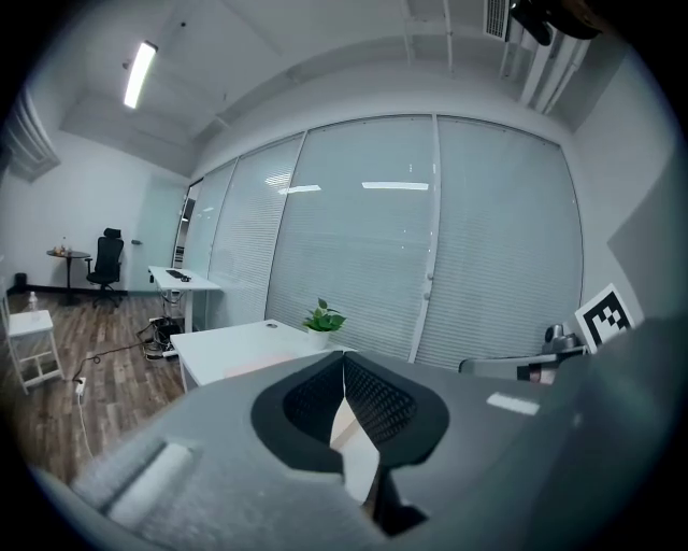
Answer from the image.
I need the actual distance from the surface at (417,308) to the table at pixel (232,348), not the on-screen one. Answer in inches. 35.6 inches
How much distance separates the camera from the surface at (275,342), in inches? 27.2 inches
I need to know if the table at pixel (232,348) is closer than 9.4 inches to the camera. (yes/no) no
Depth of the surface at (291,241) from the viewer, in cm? 117.3 centimetres
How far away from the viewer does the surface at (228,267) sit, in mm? 1471 millimetres
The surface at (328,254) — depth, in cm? 105.3 centimetres
